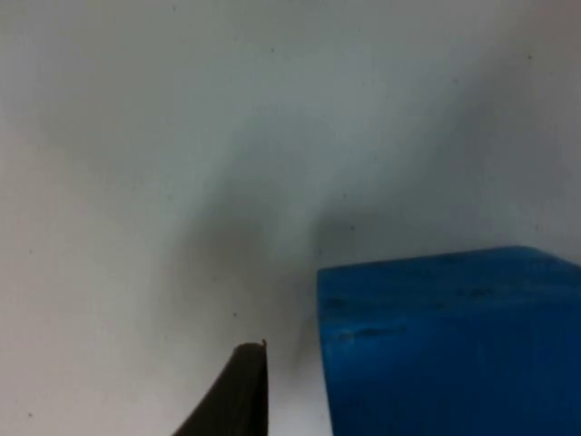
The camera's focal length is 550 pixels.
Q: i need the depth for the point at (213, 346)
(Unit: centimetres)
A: It's 13.5 cm away.
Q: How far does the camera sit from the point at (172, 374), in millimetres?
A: Around 136 mm.
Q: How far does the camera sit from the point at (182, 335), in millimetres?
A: The camera is 135 mm from the point at (182, 335).
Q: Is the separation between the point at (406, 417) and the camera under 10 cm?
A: yes
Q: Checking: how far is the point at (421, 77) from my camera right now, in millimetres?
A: The depth is 127 mm.
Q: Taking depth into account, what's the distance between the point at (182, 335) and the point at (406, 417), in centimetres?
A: About 6.6 cm, straight-line.
